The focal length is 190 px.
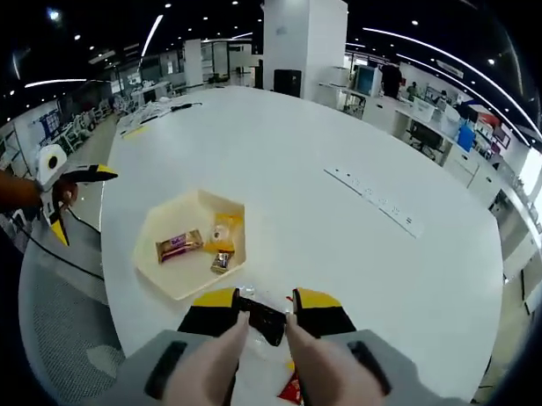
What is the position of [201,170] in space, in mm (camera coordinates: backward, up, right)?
(-455, 84, -179)

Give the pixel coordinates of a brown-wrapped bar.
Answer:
(178, 245)

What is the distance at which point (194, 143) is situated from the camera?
0.575 metres

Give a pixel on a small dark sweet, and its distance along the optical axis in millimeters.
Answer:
(222,259), 267 millimeters

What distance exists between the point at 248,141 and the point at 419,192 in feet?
1.856

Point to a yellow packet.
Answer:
(223, 231)

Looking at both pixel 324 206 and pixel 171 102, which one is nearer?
pixel 324 206

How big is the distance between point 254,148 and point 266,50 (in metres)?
3.117

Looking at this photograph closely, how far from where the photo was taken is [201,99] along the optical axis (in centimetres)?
112.8

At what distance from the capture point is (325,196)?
0.398 meters

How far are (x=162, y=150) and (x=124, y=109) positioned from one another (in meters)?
5.550

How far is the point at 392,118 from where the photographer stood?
1.662 metres

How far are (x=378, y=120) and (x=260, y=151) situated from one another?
6.661 ft

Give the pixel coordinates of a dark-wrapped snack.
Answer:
[264,317]

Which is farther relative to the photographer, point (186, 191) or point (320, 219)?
point (186, 191)

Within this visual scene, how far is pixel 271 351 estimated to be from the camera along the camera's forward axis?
0.592ft

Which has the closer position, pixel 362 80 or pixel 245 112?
pixel 245 112

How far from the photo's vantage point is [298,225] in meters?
0.337

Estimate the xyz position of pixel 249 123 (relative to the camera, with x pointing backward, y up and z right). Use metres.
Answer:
(-0.705, 0.326, -0.087)

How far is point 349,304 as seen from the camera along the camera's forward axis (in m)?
0.227

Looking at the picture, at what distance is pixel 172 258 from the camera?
26.9cm
